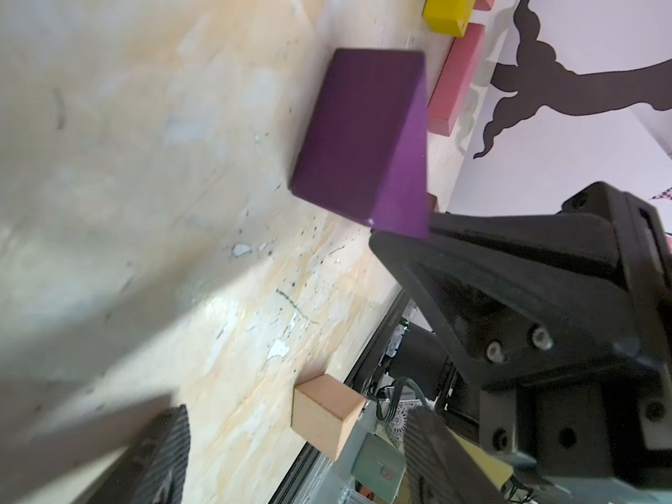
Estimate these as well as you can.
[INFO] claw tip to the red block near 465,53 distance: 0.230 metres
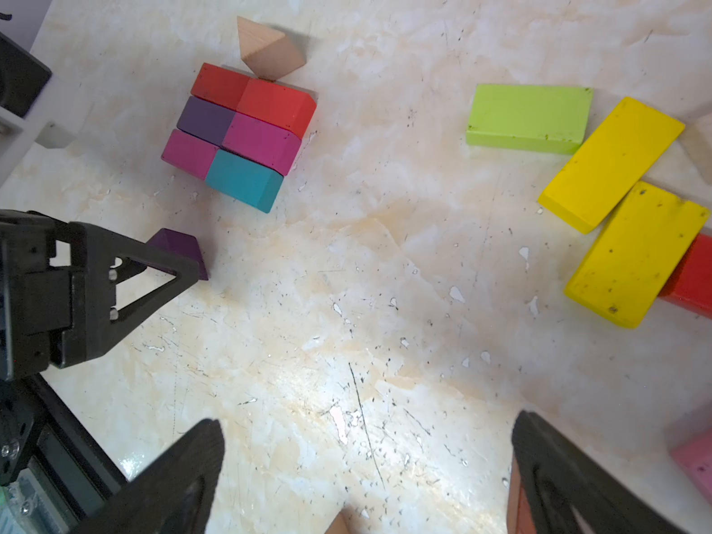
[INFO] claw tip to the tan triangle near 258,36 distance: 0.262 metres
